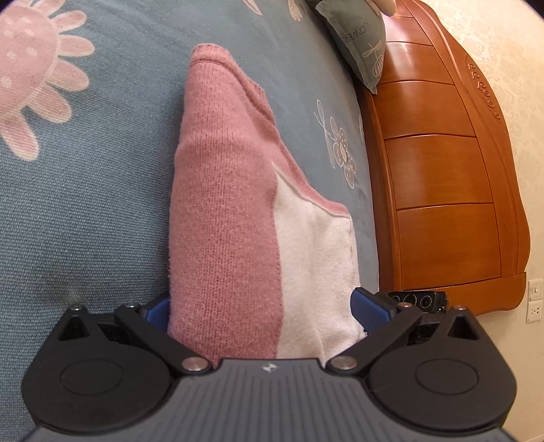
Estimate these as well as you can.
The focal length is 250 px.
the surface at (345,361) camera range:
6 cm.
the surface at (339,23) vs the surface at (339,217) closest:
The surface at (339,217).
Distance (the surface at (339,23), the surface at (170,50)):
68 cm.
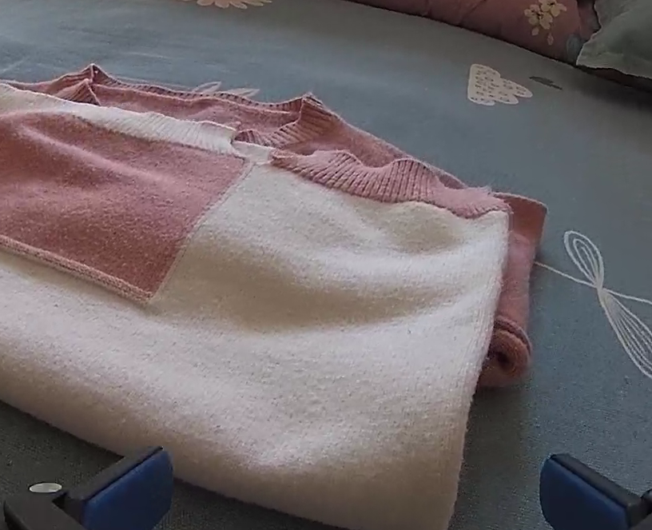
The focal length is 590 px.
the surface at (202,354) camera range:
22 cm.
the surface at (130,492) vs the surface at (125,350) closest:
The surface at (130,492).
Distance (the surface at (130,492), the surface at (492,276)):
18 cm.
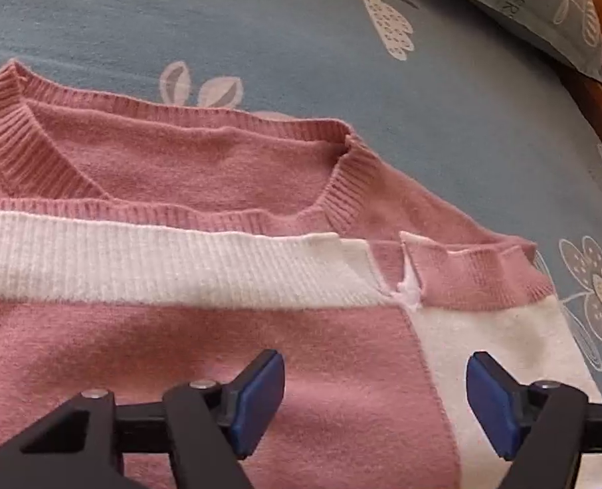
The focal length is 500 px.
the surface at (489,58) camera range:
60 cm.
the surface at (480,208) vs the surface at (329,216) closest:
The surface at (329,216).
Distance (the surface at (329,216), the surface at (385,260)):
4 cm.
